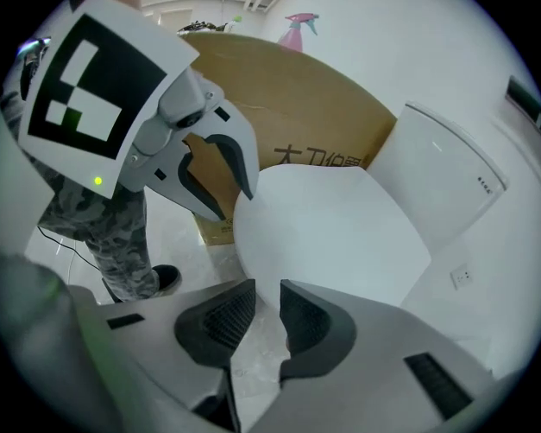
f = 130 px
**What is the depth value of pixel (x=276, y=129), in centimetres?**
That's 26 centimetres.

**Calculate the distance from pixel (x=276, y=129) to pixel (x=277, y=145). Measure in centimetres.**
Straight line: 4 centimetres.

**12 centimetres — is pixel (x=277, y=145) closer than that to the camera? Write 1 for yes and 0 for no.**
0

